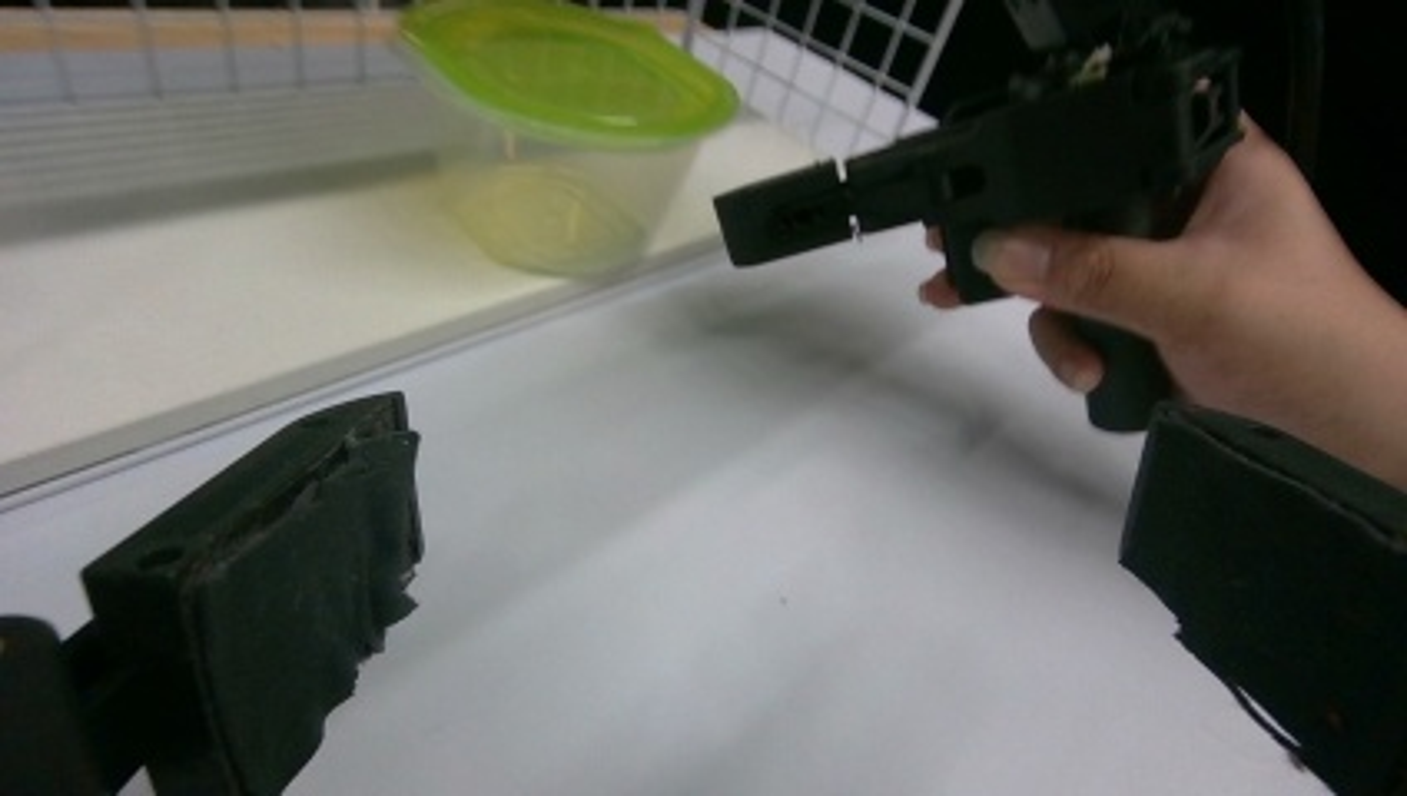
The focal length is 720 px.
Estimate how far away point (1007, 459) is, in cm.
27.0
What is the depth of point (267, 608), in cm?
6.2
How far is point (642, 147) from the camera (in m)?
0.22
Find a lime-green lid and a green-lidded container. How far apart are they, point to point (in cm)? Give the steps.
Lime-green lid: pixel (569, 74), depth ≈ 24.8 cm
Green-lidded container: pixel (628, 87), depth ≈ 24.7 cm
Gap across the image ≈ 2.1 cm
Depth gap = 24.8 - 24.7 = 0.1 cm
Distance = sqrt(gap across the image^2 + depth gap^2) = sqrt(2.1^2 + 0.1^2) = 2.1 cm
